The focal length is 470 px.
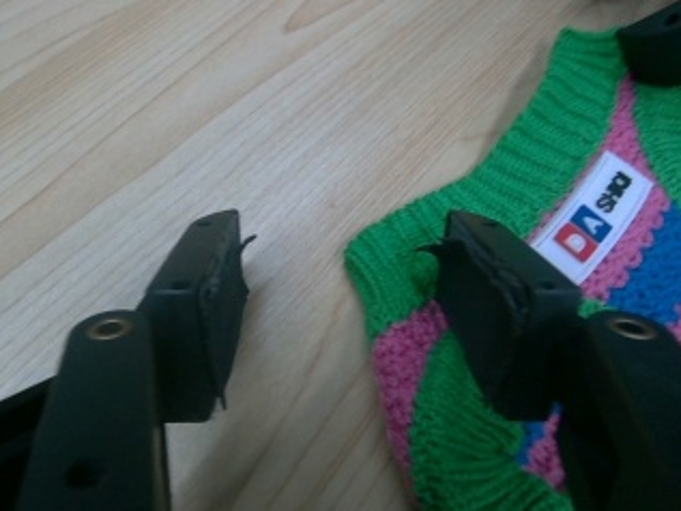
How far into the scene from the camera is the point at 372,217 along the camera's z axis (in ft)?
0.394

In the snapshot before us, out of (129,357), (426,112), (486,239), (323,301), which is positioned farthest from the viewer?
(426,112)

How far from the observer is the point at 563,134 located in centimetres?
12.7

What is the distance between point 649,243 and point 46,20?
0.177 m

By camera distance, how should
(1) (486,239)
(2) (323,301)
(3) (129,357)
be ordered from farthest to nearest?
(2) (323,301) > (1) (486,239) > (3) (129,357)

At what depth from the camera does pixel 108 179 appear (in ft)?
0.378

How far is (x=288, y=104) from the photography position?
0.131m

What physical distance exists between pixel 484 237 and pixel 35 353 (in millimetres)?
97

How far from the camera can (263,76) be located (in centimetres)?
13.4

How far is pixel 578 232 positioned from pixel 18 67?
6.11 inches

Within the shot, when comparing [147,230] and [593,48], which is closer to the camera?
[147,230]

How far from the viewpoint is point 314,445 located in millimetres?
98

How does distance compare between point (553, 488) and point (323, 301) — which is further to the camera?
point (323, 301)

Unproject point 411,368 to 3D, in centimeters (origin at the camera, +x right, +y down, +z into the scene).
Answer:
(1.4, 2.2, 9.2)

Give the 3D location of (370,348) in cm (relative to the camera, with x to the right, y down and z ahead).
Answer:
(0.7, 2.1, 10.4)

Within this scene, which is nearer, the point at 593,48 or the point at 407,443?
the point at 407,443

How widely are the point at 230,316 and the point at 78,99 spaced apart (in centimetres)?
8.5

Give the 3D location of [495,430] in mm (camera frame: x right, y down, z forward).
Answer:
(28, 32, 87)

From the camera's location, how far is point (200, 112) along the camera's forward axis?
126 millimetres

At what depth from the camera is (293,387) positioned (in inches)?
4.01

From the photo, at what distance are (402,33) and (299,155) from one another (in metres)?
0.056

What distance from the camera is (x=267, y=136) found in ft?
0.413

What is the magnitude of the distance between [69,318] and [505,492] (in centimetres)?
9.6
